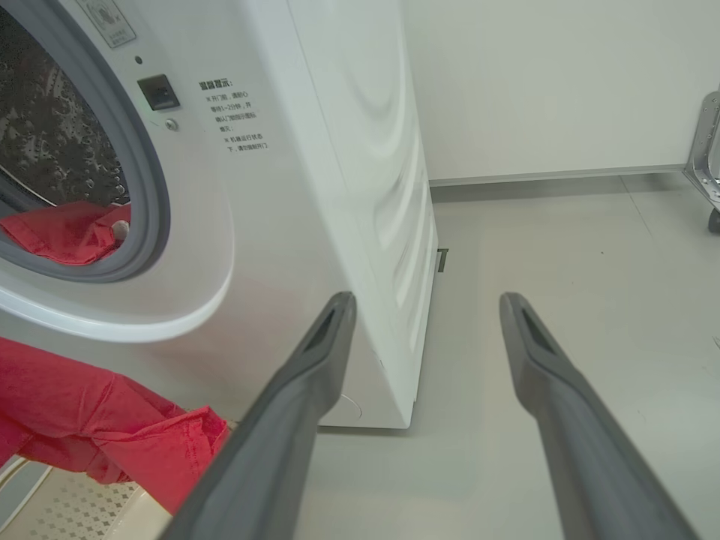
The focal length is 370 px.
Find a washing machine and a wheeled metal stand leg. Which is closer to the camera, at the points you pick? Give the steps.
Washing machine: at (214, 113), depth ≈ 21.8 cm
Wheeled metal stand leg: at (698, 171), depth ≈ 74.4 cm
Compare the depths: 21.8 < 74.4
Closer: washing machine
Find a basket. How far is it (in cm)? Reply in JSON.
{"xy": [71, 508], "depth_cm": 40.2}
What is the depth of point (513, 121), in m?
0.75
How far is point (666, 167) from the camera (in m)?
0.77
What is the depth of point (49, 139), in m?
0.44
